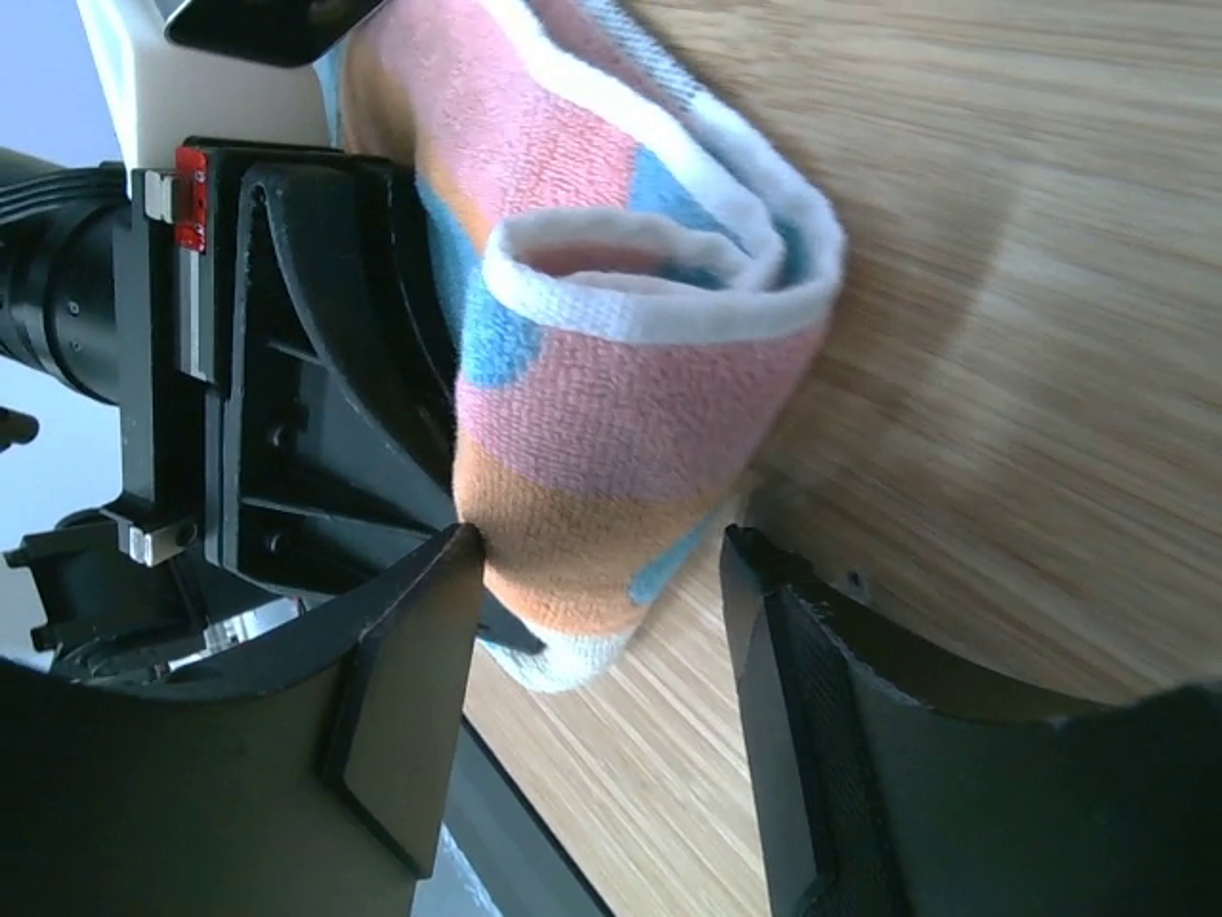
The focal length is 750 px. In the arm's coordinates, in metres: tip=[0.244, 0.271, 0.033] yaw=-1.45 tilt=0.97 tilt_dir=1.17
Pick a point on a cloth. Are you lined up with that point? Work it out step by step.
Cloth: pixel (638, 266)
Going straight down, the gripper lands at: (686, 511)
Gap right in the picture ≈ 0.009 m, ignoring height (the point only appears left of the landing spot because of the viewpoint)
Gap up in the picture ≈ 0.057 m
Picture right, in the arm's axes = (cos(yaw), sin(yaw)) = (cos(-1.45), sin(-1.45)) = (0.121, -0.993)
Picture up, in the arm's axes = (-sin(yaw), cos(yaw)) = (0.993, 0.121)
Move = gap right × picture right + gap up × picture up = 0.009 × (0.121, -0.993) + 0.057 × (0.993, 0.121) = (0.058, -0.002) m
Target = tip + move = (0.244, 0.271) + (0.058, -0.002) = (0.302, 0.269) m
Distance to move = √(0.058² + (-0.002)²) = 0.058 m
Lined up (within 0.02 m)? 0.058 ≥ 0.02, so no
